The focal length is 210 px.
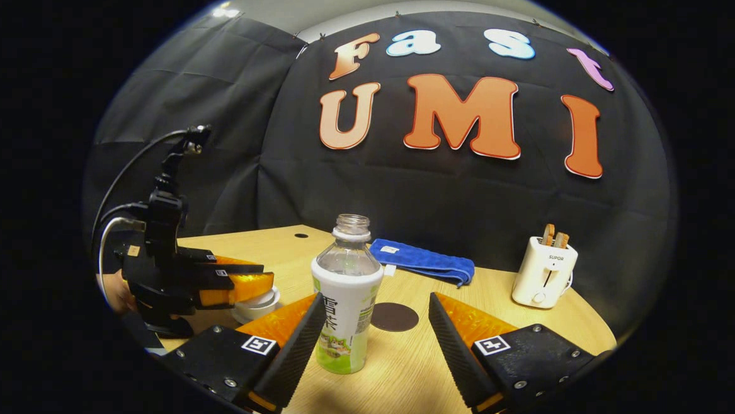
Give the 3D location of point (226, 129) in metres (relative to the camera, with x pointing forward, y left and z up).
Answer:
(0.748, 0.700, 0.433)

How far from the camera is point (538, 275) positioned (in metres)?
0.279

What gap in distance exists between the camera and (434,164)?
56.5 cm

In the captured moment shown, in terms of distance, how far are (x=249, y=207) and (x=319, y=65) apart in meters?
0.950

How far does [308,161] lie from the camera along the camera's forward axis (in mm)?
846

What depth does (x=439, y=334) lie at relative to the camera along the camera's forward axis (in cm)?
9.7

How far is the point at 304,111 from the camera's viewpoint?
0.854m

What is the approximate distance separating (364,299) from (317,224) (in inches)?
28.34

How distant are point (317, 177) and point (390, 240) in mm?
423

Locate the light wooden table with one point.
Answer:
[406, 374]

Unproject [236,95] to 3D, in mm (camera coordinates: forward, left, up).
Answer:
(730, 691, 658)

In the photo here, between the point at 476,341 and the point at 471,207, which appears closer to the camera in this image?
the point at 476,341

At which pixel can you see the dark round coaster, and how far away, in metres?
(394,316), 0.316 metres

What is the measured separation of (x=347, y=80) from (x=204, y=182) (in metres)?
0.841

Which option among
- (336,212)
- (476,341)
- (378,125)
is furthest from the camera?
(336,212)

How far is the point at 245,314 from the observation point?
0.658 feet

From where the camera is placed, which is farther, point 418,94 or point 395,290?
point 418,94

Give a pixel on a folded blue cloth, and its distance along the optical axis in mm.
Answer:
(423, 259), 553 mm

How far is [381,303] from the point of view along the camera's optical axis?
0.362 meters

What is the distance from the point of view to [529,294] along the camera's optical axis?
11.48 inches
